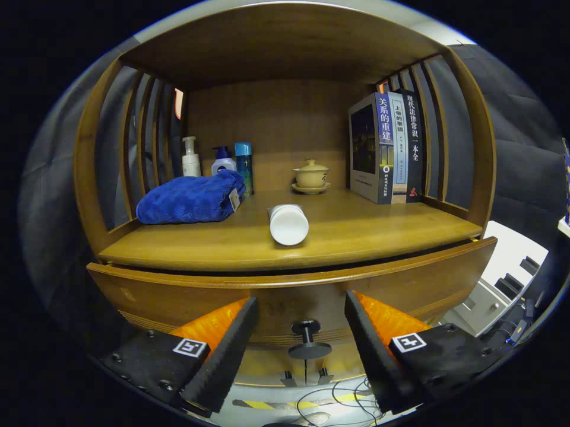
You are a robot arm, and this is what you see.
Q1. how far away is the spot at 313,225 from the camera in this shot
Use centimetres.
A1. I'd estimate 24.7 centimetres.

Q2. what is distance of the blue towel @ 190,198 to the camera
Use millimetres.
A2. Looks like 270 millimetres.

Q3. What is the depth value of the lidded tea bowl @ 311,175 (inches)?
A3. It's 16.3 inches away.

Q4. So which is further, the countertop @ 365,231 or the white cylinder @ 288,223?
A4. It's the countertop.

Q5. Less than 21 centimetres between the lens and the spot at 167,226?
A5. Nope.

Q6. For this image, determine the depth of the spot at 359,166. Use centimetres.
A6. 40.6 centimetres or so.

